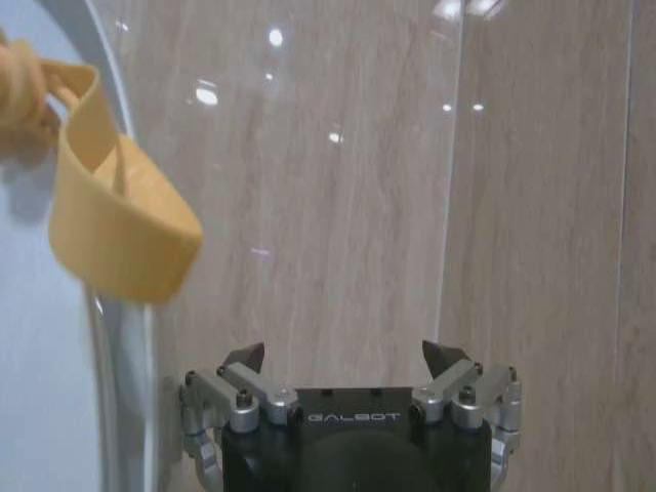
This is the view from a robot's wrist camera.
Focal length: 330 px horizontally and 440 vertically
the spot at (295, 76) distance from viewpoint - 60.6 centimetres
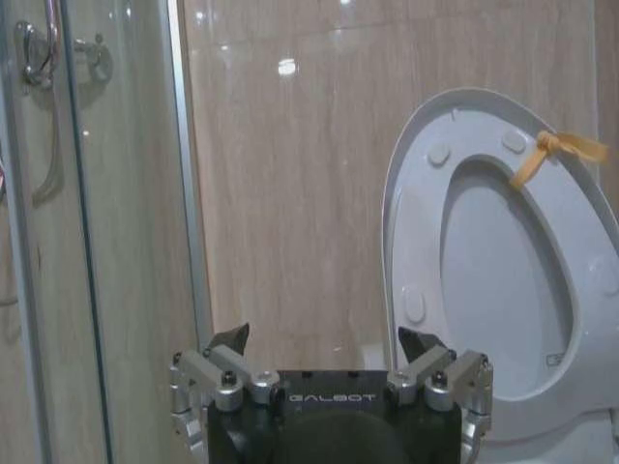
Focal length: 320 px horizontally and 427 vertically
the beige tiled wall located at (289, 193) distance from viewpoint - 84.0 centimetres
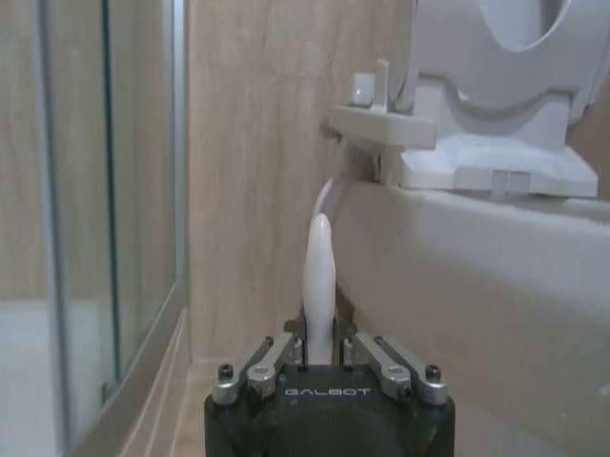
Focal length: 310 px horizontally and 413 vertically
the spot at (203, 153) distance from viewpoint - 79.6 centimetres
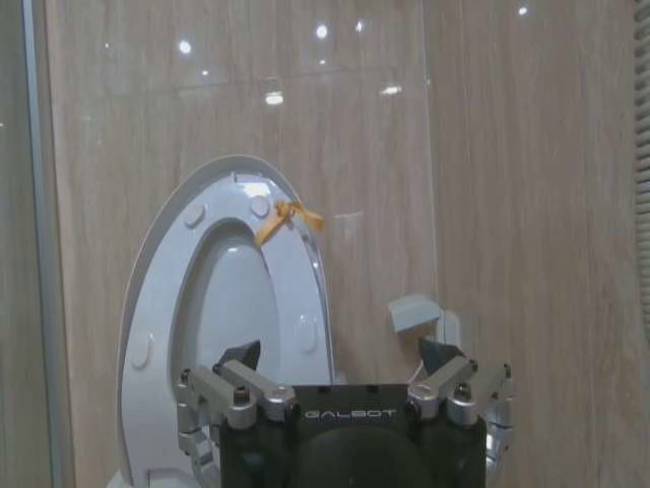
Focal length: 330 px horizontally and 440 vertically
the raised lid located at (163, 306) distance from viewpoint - 60.0 centimetres
